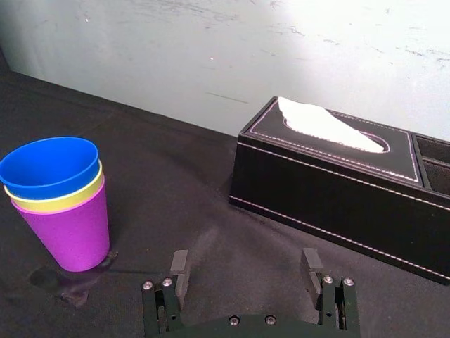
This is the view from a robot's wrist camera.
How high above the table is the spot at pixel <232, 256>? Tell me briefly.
It's 0 mm up.
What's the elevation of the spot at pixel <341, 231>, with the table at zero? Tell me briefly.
Its height is 20 mm.
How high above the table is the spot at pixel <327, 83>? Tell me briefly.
It's 46 mm up.
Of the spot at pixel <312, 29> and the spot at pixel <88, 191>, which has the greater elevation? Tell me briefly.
The spot at pixel <312, 29> is higher.
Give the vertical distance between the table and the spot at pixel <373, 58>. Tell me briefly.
Its height is 112 mm.
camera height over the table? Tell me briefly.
The camera is at 227 mm.
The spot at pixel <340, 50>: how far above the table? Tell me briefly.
It's 116 mm up.
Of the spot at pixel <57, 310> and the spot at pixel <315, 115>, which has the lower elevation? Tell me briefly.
It's the spot at pixel <57, 310>.
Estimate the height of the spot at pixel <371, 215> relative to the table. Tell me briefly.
It's 52 mm up.
